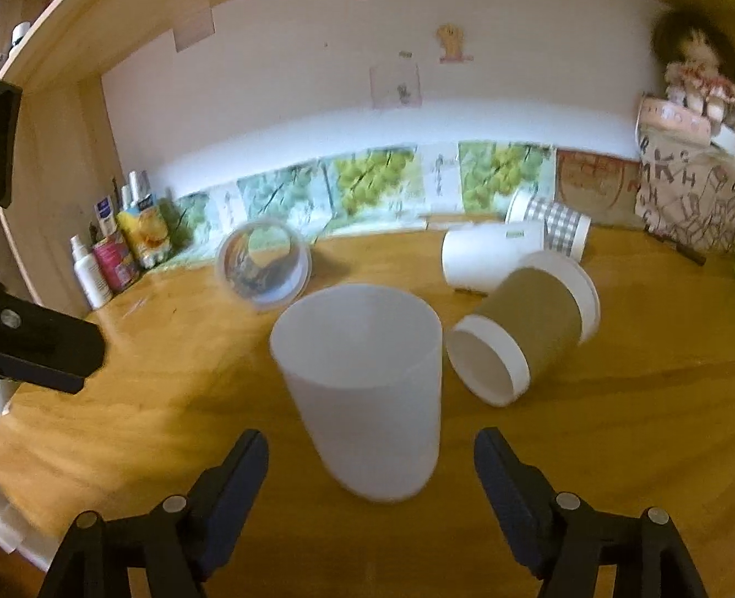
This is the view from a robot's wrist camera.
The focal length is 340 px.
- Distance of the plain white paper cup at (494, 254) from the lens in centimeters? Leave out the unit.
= 24.6
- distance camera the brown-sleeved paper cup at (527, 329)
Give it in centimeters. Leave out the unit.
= 16.1
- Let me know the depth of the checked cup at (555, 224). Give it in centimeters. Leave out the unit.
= 29.6
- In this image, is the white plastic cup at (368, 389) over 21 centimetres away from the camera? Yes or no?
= No.
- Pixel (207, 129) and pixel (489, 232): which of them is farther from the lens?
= pixel (207, 129)
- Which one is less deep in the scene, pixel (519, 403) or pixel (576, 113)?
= pixel (519, 403)
